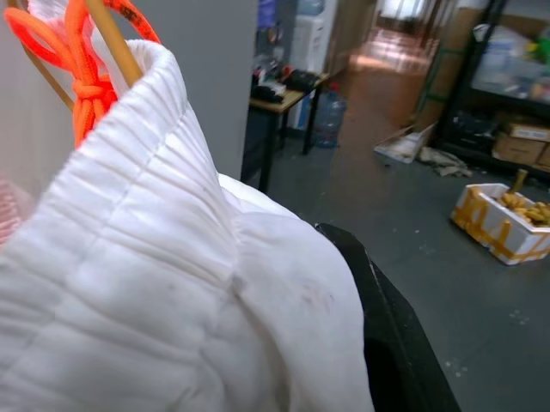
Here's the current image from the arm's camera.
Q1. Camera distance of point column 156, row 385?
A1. 10.8 centimeters

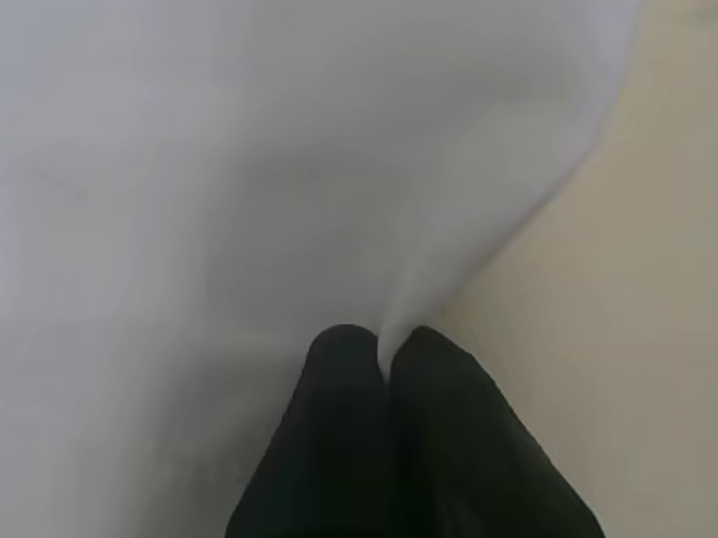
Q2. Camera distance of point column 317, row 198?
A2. 9.8 centimeters

